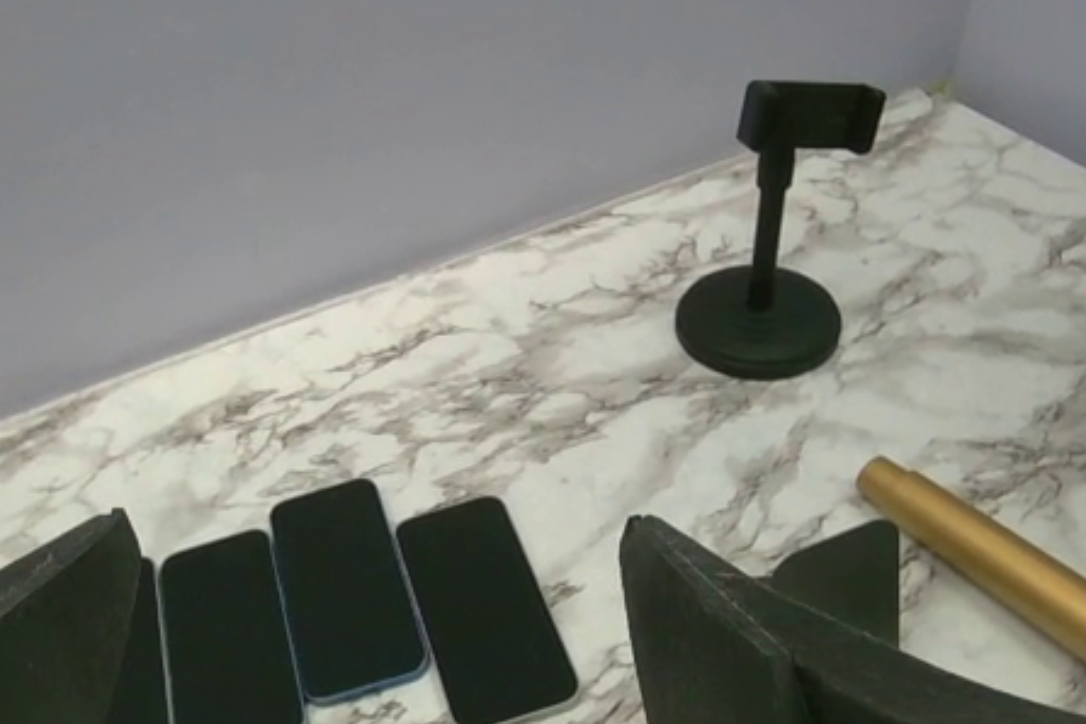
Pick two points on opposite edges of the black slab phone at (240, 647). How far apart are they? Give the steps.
Physical span ≈ 6.9 cm
Opposite edges: (168, 662), (287, 638)
Span in pixels = √((287 - 168)² + (662 - 638)²) = 121 px
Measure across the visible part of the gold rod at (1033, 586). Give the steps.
Physical span ≈ 3.2 cm
Opposite edges: (1015, 611), (1053, 560)
Span in pixels = √((1053 - 1015)² + (611 - 560)²) = 64 px
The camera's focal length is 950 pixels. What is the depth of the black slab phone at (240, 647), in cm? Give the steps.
Distance from the camera = focal length × physical span / span in pixels = 950 × 6.9 / 121 = 54.2 cm
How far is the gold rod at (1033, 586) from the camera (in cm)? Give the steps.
Distance from the camera = focal length × physical span / span in pixels = 950 × 3.2 / 64 = 47.5 cm
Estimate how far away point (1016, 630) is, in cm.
49.2
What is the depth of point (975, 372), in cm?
62.2
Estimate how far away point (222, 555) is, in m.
0.59
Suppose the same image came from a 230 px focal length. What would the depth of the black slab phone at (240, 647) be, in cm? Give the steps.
Distance from the camera = focal length × physical span / span in pixels = 230 × 6.9 / 121 = 13.1 cm
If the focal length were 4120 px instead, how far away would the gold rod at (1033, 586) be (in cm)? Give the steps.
Distance from the camera = focal length × physical span / span in pixels = 4120 × 3.2 / 64 = 206.0 cm
